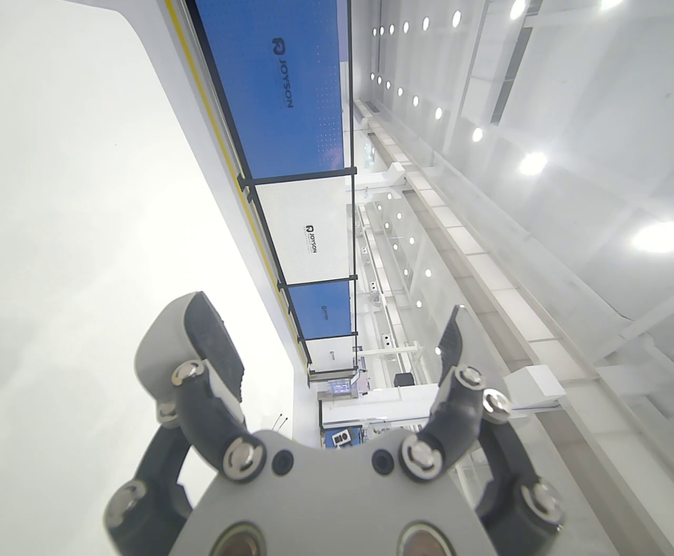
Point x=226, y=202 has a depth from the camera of 184 centimeters.
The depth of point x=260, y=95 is 180 centimeters.
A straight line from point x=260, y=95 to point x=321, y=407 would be 454 centimeters long.
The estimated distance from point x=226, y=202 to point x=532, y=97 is 466 centimeters.
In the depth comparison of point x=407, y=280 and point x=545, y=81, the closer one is point x=545, y=81.
